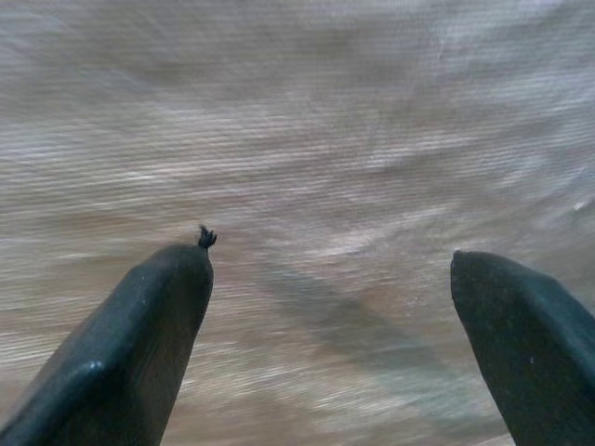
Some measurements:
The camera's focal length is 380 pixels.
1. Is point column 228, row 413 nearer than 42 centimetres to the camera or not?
Yes
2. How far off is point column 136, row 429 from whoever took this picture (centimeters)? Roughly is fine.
Roughly 6 centimetres
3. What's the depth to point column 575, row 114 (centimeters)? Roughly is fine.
Roughly 13 centimetres
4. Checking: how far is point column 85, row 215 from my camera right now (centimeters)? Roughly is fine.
Roughly 11 centimetres
